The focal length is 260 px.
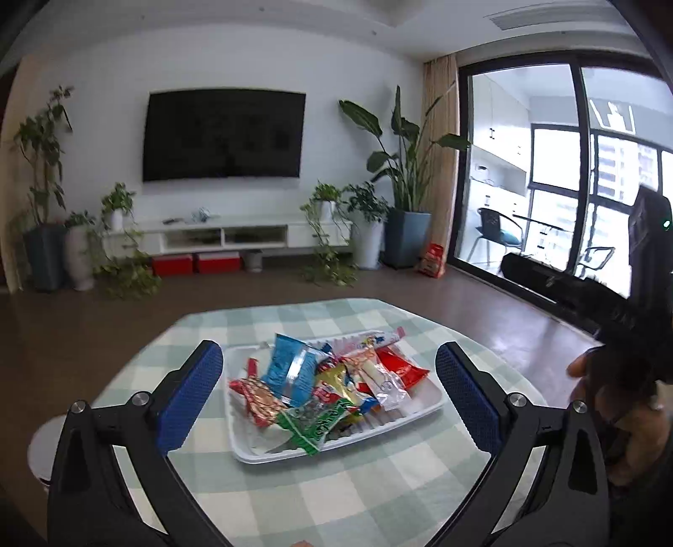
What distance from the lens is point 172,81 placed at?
143.0 cm

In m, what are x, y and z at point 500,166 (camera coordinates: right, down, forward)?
(2.388, -1.447, 2.850)

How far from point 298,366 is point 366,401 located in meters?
0.104

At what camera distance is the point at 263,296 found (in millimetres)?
1973

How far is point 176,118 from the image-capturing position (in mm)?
1580

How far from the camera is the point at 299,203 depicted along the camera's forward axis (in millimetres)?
2517

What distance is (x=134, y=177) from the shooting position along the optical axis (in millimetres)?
1590

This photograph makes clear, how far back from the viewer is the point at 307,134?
2.255m

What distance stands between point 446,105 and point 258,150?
2.148 meters

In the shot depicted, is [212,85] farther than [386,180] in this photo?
No

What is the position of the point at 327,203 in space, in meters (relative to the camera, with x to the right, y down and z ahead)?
(-0.033, -0.653, 2.486)

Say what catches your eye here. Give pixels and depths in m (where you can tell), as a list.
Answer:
- white low cabinet (227, 235): 2.436 m
- white tray (248, 455): 0.226 m
- blue packet (291, 369): 0.329 m
- green checked tablecloth (336, 497)
- TV (222, 134): 1.814 m
- red packet (401, 366): 0.381 m

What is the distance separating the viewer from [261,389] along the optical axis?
11.83 inches

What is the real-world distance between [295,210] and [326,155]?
0.642 metres

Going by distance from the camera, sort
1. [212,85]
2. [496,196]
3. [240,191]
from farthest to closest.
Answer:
[496,196] → [240,191] → [212,85]

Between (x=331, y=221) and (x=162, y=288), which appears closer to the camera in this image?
(x=162, y=288)

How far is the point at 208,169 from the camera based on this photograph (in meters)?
1.886

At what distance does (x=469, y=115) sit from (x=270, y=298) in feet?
10.168
